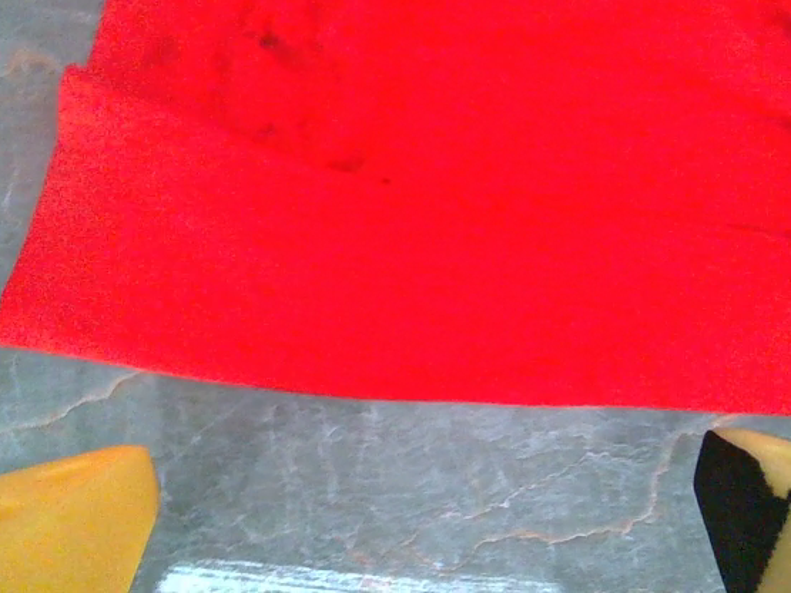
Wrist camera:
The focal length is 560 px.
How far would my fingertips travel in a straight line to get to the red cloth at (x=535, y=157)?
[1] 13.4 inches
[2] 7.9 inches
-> 2
